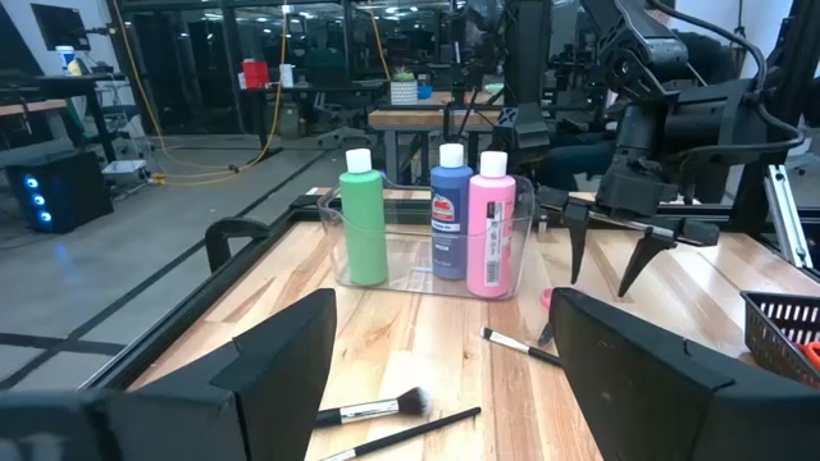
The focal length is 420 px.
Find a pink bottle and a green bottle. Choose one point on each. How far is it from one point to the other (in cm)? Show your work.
Pink bottle: at (491, 183), depth ≈ 43.2 cm
Green bottle: at (363, 200), depth ≈ 47.1 cm
Difference in the image plane ≈ 13.9 cm
Depth difference = 47.1 − 43.2 = 3.9 cm
Straight-line distance = √(difference in the image plane² + depth difference²) = √(13.9² + 3.9²) = 14.4 cm
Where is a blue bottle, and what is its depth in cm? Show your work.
Pixel: (451, 174)
Edges: (444, 277), (454, 143)
Size in pixels = √((454 − 444)² + (277 − 143)²) = 134 px
Actual size ≈ 15.4 cm
Distance = focal length × actual size ÷ size in pixels = 420 × 15.4 ÷ 134 = 48.3 cm
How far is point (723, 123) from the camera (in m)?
0.369
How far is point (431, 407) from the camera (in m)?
0.342
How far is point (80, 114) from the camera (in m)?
3.388
